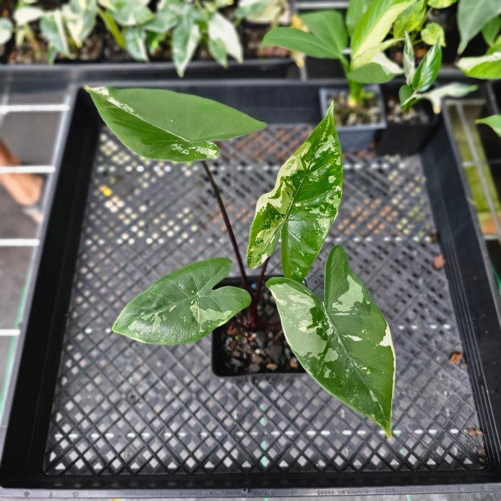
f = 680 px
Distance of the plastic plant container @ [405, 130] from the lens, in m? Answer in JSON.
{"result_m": 0.762}
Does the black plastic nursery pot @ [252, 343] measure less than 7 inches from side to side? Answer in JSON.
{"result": true}
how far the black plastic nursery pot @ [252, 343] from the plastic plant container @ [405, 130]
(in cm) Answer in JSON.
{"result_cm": 29.6}
